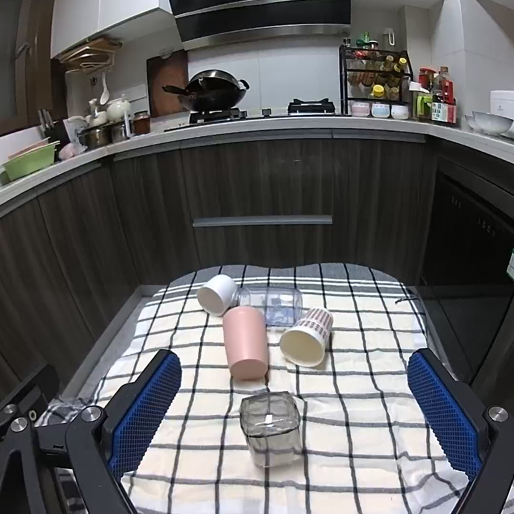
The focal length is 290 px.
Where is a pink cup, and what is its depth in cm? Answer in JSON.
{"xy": [245, 341], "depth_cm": 43.9}
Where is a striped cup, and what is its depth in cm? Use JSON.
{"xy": [307, 336], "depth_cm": 43.9}
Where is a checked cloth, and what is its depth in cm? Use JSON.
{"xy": [361, 400], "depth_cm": 39.5}
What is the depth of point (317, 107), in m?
1.14
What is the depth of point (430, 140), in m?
0.97
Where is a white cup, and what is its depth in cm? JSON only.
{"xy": [217, 295], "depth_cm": 55.3}
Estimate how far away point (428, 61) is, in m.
1.13
